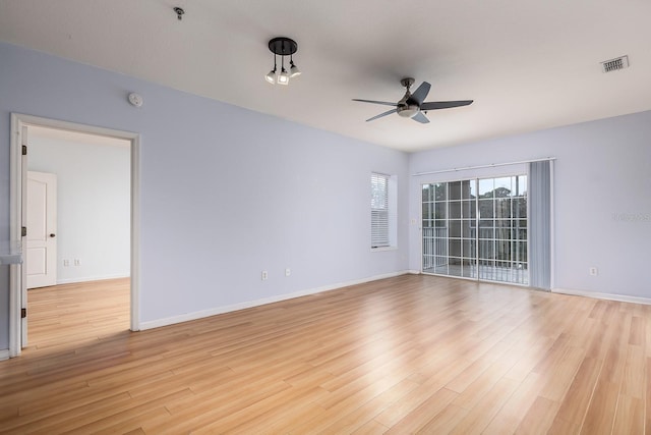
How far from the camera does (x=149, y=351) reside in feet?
9.70

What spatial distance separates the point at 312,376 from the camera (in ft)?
8.11

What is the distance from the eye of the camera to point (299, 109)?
4531 mm

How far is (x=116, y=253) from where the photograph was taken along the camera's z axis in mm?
6672

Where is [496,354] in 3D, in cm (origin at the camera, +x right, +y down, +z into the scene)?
(159, 126, 286)

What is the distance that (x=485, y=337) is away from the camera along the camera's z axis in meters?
3.27

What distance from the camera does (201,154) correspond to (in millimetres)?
4023

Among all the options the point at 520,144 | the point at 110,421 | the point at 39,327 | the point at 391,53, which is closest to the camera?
the point at 110,421

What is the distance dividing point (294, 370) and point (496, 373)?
1.64 m

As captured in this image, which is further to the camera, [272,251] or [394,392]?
[272,251]

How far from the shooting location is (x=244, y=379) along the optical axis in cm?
243

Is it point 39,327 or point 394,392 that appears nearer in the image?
point 394,392

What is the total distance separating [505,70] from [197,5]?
3091 mm

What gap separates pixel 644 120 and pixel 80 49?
729 centimetres

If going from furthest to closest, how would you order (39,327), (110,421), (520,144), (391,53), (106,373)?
1. (520,144)
2. (39,327)
3. (391,53)
4. (106,373)
5. (110,421)

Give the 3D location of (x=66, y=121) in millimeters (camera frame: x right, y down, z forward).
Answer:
(-2617, -967, 3125)

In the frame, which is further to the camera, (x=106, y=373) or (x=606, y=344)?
(x=606, y=344)

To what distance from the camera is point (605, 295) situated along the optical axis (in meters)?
4.93

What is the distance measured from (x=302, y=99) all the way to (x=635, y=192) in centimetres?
518

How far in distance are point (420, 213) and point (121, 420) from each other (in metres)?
6.50

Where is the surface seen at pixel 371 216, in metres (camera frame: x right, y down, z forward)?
(0.99, -0.02, 6.60)

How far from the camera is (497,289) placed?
555cm

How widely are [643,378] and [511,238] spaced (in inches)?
151
